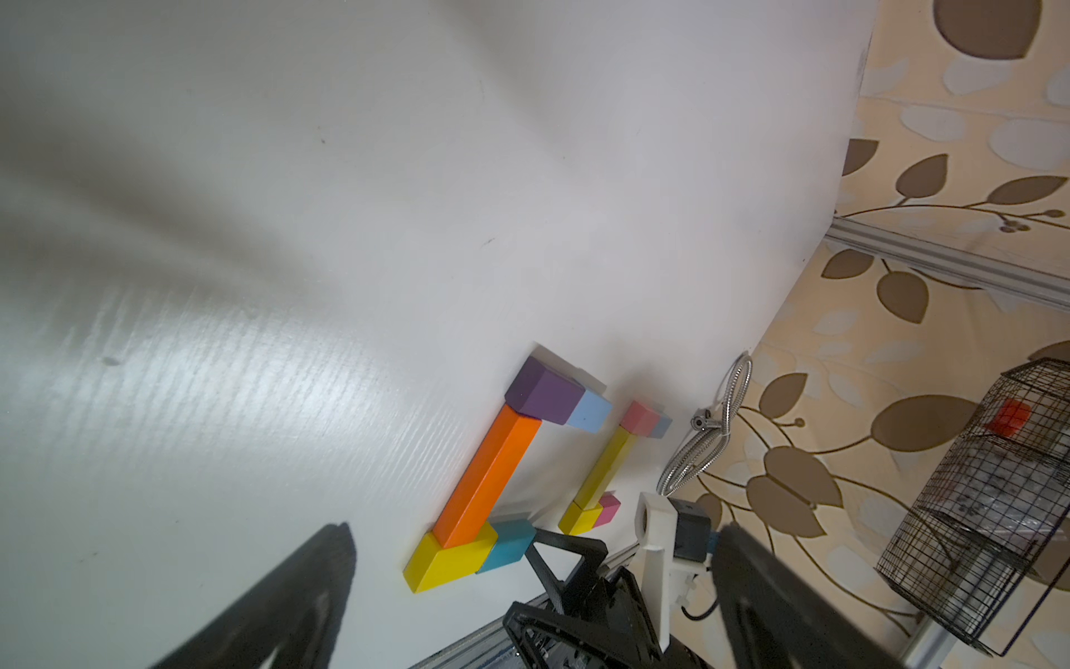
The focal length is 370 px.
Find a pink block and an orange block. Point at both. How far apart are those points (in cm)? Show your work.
Pink block: at (611, 509), depth: about 45.3 cm
Orange block: at (510, 435), depth: about 22.5 cm
Offset in the image plane: about 17.9 cm
Depth offset = 45.3 - 22.5 = 22.8 cm
Total distance = sqrt(offset in the image plane^2 + depth offset^2) = sqrt(17.9^2 + 22.8^2) = 29.0 cm
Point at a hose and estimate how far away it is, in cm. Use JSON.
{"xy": [708, 444], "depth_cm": 63.9}
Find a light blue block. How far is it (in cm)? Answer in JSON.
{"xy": [514, 531], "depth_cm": 29.8}
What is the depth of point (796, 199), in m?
0.471
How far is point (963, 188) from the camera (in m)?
0.534
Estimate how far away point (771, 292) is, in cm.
60.4
